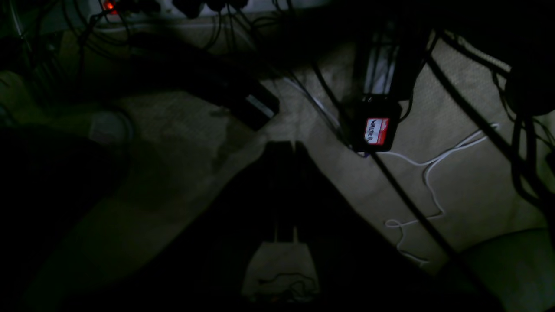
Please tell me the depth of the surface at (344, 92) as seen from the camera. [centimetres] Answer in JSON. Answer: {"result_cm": 59.9}
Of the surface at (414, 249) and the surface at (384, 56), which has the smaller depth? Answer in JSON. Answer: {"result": "surface at (384, 56)"}
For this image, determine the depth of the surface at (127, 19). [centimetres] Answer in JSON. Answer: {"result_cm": 46.6}
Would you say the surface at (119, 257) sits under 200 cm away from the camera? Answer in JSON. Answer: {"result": true}
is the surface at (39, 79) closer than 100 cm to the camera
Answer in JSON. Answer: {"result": true}
